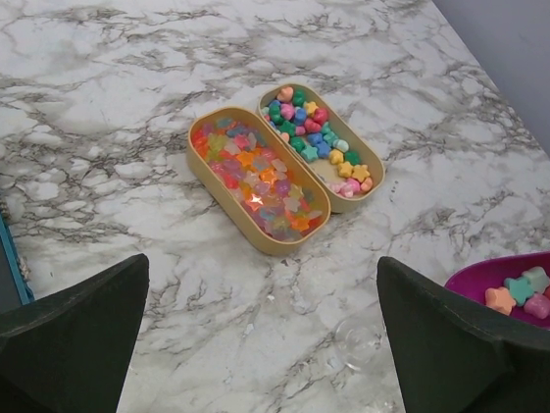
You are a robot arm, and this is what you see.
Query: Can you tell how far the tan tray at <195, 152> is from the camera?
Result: 16.9 in
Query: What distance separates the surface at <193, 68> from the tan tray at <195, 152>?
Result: 7.2 in
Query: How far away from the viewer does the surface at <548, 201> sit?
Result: 25.6 in
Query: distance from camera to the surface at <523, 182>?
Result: 25.7 in
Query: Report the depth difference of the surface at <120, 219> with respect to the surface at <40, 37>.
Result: -3.3 in
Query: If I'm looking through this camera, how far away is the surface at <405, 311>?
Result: 4.5 in
